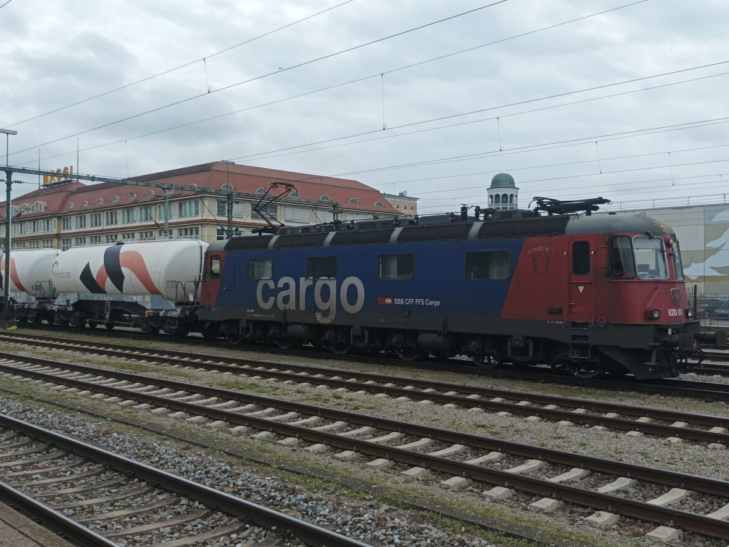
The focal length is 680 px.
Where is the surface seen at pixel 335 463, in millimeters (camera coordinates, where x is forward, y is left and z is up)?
(8700, 370, -2424)

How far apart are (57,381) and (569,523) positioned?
12.1 metres

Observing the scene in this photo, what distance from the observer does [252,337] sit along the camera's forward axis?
22.2 meters

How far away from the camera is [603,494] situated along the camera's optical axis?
6.85 meters

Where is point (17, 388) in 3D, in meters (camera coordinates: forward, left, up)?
(14.41, 7.32, -2.43)

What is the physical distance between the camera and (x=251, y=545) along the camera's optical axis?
19.7 feet

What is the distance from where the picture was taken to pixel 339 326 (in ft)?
64.3

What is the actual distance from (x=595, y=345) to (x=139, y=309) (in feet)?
59.9

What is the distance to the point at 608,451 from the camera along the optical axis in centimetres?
915

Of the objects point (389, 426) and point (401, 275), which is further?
point (401, 275)

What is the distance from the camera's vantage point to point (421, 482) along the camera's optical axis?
788 cm

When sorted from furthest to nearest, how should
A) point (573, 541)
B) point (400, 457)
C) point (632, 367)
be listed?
point (632, 367) > point (400, 457) > point (573, 541)

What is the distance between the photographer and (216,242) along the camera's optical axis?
23.2m

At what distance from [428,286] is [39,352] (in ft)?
42.2

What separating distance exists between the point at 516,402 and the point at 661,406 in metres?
2.55

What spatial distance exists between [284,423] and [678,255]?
31.5 feet

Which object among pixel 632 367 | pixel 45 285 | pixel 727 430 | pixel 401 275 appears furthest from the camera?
pixel 45 285

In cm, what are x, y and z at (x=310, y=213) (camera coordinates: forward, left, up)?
(6937, 545, 611)

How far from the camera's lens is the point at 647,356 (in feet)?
44.9

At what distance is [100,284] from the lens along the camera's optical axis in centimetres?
2757

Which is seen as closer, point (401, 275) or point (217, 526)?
point (217, 526)

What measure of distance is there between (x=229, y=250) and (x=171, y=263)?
3.50 m

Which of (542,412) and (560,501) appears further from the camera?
(542,412)
